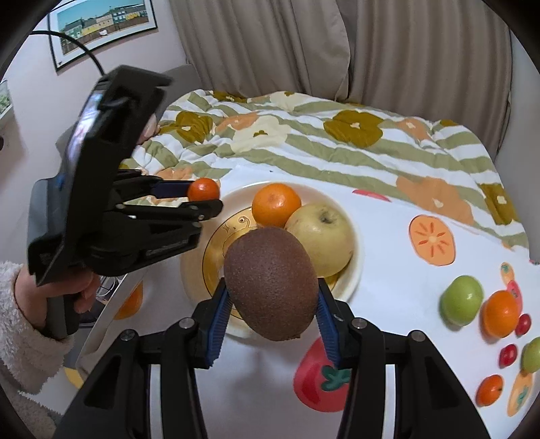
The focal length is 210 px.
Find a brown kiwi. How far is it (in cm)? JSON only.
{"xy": [270, 278], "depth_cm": 9.3}
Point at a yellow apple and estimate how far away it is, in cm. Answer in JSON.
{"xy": [321, 227], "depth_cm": 17.4}
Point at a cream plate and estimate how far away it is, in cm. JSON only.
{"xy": [201, 265], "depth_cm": 23.4}
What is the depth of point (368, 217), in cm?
25.4
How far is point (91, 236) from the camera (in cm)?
8.0
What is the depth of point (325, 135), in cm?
74.2
